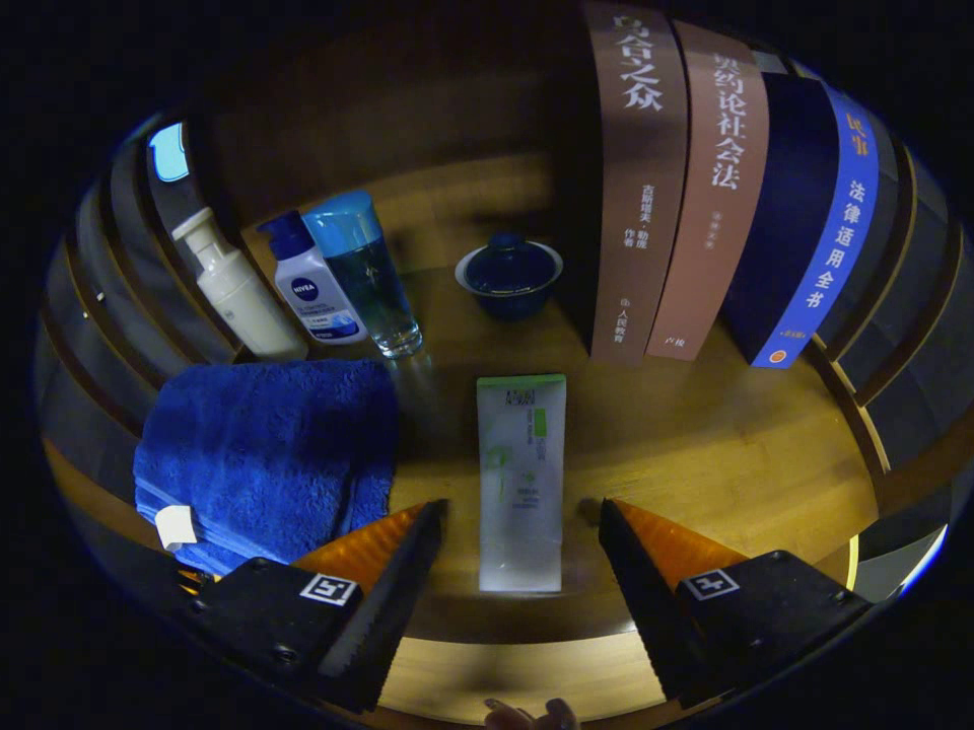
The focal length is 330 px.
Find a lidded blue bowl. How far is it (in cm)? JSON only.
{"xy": [508, 274], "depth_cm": 20.4}
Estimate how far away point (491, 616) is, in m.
0.122
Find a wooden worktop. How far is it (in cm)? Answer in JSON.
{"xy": [725, 446], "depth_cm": 16.5}
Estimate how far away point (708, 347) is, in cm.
21.3
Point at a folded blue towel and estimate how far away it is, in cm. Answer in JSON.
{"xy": [270, 446], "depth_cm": 12.3}
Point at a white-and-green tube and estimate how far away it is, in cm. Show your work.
Position in the image: (519, 476)
Edges: (480, 484), (563, 484)
Apparent size = 563 - 480 = 83 px
Physical size: about 4.4 cm
Depth = focal length * physical size / apparent size = 330 * 4.4 / 83 = 17.5 cm
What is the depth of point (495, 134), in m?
0.198
